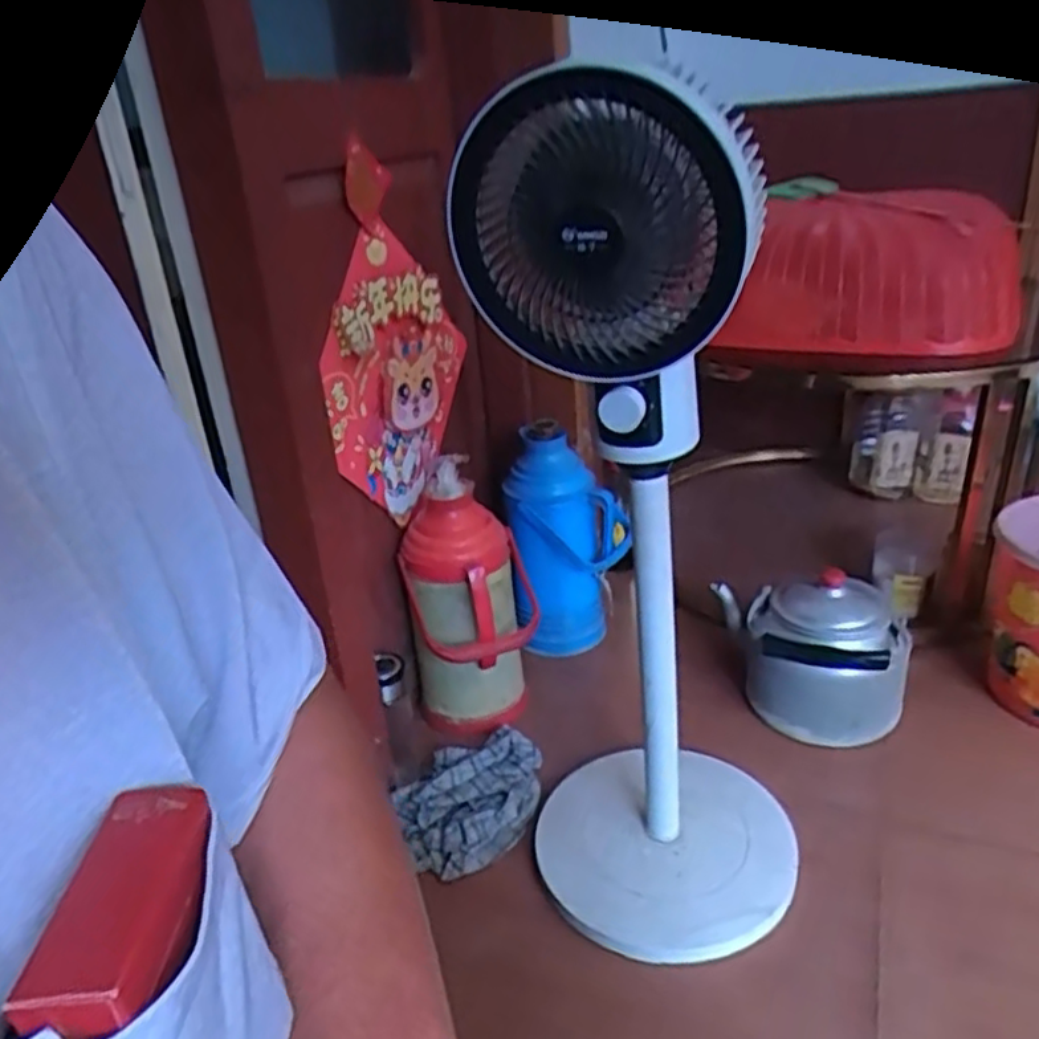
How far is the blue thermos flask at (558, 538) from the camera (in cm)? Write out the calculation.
Edge pixels: (547, 419), (589, 651)
Physical size ≈ 37.3 cm
Apparent size = √((589 - 547)² + (651 - 419)²) = 236 px
Focal length ≈ 840 px
Depth = focal length · physical size / apparent size = 840 · 37.3 / 236 = 132.8 cm
